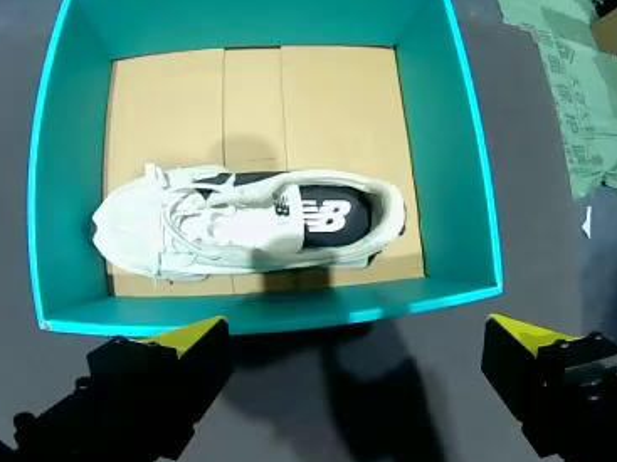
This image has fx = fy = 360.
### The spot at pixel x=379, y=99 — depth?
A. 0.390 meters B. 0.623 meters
A. 0.390 meters

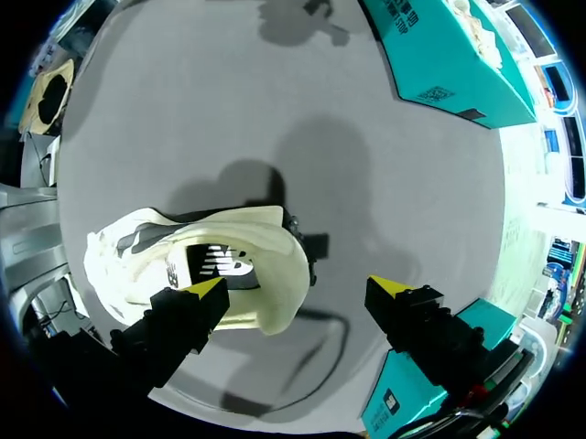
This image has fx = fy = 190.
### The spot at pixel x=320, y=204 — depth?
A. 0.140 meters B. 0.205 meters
B. 0.205 meters

